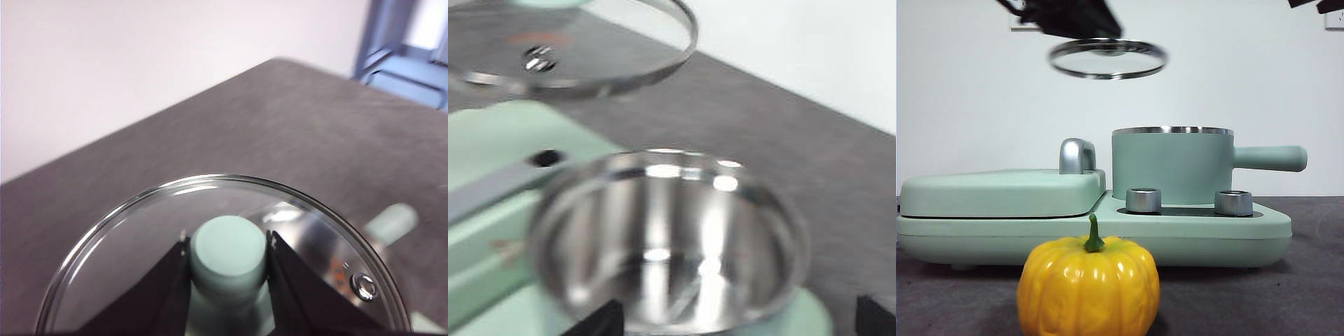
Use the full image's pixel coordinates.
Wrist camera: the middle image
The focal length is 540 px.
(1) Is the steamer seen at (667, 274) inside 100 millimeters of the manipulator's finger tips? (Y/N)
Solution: N.
